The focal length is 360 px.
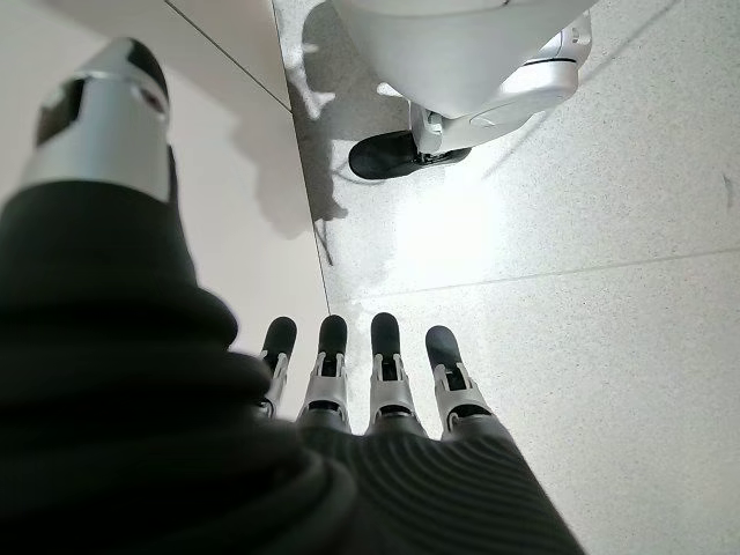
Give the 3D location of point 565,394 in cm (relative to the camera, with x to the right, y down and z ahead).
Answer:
(35.3, 22.0, 59.6)

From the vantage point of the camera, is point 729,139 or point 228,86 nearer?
point 228,86

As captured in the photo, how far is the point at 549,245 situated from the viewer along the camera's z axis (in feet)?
1.853

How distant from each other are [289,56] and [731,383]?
844 millimetres

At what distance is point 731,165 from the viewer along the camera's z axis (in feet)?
1.767

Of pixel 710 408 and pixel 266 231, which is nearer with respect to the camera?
pixel 266 231

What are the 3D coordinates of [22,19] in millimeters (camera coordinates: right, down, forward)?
(-110, -81, 126)

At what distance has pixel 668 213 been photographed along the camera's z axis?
0.551 metres

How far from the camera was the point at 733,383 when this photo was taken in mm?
582

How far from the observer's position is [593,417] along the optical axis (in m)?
0.599

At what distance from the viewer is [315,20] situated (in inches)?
20.88

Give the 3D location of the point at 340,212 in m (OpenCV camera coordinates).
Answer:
(-0.008, -0.071, 0.565)

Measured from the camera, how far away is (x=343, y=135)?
21.65 inches

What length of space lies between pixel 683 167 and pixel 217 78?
645 mm

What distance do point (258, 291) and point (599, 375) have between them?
1.902 ft

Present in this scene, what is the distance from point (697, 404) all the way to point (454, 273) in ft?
1.427

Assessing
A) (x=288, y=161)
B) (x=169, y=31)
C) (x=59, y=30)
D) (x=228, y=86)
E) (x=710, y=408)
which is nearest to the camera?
(x=59, y=30)

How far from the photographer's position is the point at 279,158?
40.4 centimetres

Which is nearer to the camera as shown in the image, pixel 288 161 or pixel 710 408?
pixel 288 161

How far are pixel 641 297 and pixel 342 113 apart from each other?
21.02 inches

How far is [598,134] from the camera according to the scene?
54.3 centimetres

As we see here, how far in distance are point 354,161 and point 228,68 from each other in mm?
264

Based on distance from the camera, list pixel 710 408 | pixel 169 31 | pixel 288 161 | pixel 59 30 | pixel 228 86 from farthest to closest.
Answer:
pixel 710 408 → pixel 288 161 → pixel 228 86 → pixel 169 31 → pixel 59 30
